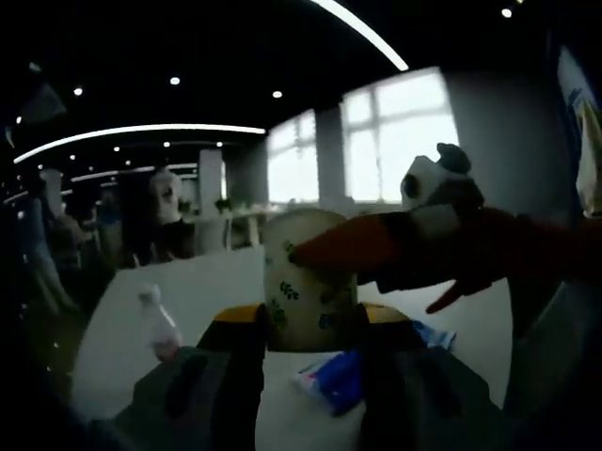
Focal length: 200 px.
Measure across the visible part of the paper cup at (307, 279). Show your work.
Actual span ≈ 5.2 cm
Edges: (264, 280), (355, 279)
Span in pixels = √((355 − 264)² + (280 − 279)²) = 91 px
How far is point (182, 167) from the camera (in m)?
4.935
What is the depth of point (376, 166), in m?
2.567
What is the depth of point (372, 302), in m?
0.465
